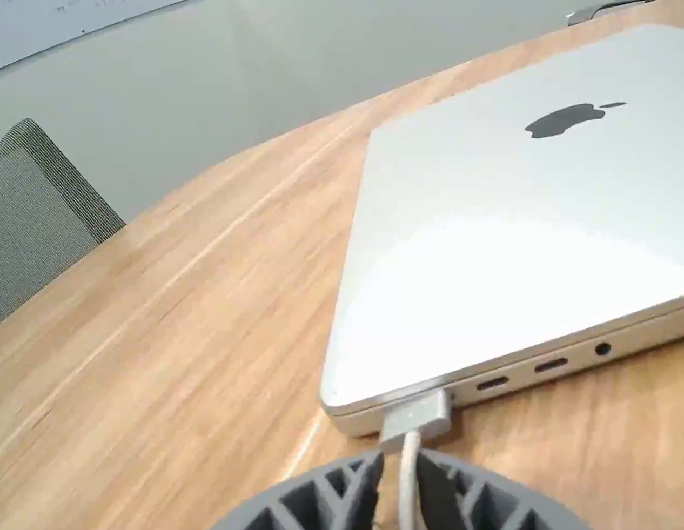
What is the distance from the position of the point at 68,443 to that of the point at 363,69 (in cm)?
247.8

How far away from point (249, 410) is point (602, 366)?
11.7 centimetres

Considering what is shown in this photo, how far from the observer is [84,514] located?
6.75 inches

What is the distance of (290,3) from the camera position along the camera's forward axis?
8.095ft

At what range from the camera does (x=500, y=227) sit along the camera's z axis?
18.0cm

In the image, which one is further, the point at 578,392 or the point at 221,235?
the point at 221,235

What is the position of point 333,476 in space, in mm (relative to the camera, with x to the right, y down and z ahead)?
(-2, 42, 103)

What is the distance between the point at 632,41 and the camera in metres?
0.311

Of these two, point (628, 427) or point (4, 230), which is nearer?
point (628, 427)

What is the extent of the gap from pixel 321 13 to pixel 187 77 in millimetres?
673

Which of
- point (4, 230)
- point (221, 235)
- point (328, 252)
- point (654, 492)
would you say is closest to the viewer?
point (654, 492)

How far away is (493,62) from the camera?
54.4 centimetres

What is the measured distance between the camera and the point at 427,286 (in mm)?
168

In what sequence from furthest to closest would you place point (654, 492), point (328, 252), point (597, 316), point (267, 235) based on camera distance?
1. point (267, 235)
2. point (328, 252)
3. point (597, 316)
4. point (654, 492)

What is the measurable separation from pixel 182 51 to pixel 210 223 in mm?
2152

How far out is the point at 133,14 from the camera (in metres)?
2.143

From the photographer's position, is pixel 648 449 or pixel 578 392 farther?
pixel 578 392

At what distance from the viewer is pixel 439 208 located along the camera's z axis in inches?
8.56

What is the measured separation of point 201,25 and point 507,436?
2.663 metres

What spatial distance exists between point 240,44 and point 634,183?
8.979 feet

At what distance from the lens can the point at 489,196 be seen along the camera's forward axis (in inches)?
8.11

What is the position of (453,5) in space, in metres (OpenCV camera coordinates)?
(0.453, -1.097, 2.171)

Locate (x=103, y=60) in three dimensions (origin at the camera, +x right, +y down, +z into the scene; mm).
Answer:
(-906, -780, 2007)
